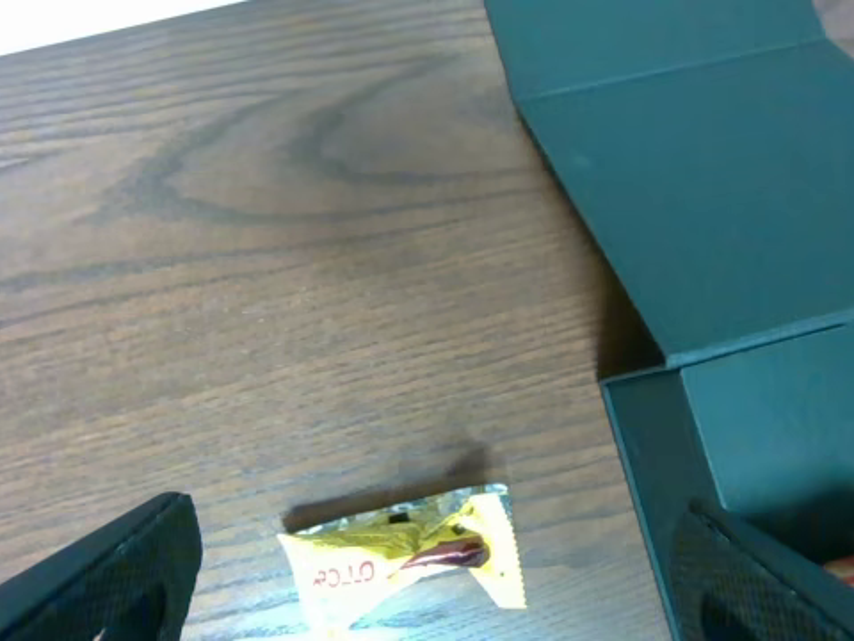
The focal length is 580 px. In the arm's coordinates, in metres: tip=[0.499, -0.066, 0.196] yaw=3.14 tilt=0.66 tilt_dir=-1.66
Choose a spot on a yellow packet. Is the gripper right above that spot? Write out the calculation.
Yellow packet: at (369, 552)
Going straight down, the gripper lands at: (399, 467)
Offset right in the image ~ -0.014 m
Offset up in the image ~ -0.034 m
Image right, in the arm's axes = (cos(yaw), sin(yaw)) = (cos(3.14), sin(3.14)) = (-1.000, 0.002)
Image up, in the arm's axes = (-sin(yaw), cos(yaw)) = (-0.002, -1.000)
Move = offset right * image right + offset up * image up = -0.014 * (-1.000, 0.002) + (-0.034) * (-0.002, -1.000) = (0.014, 0.034) m
Goal = tip + move = (0.499, -0.066) + (0.014, 0.034) = (0.513, -0.032) m
Distance to move = sqrt(0.014**2 + 0.034**2) = 0.037 m
Lined up (within 0.02 m)? 0.037 >= 0.02, so no
